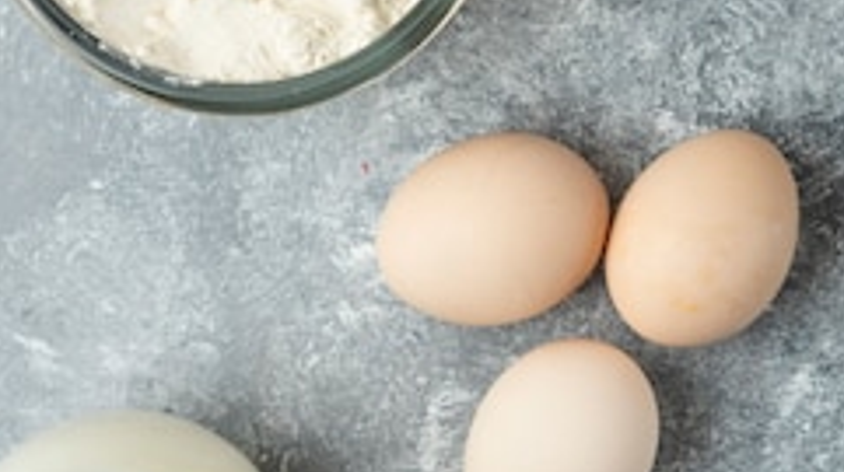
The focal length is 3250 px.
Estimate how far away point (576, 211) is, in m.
0.772
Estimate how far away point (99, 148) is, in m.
0.814
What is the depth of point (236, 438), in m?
0.814
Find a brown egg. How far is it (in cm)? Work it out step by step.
Position in the image: (492, 229)
Edge pixels: (379, 263), (607, 194)
Size in the image = √((607 - 379)² + (263 - 194)²) = 238 px
Physical size ≈ 5.6 cm
Distance from the camera = focal length × physical size / size in the image = 3250 × 5.6 / 238 = 76.5 cm
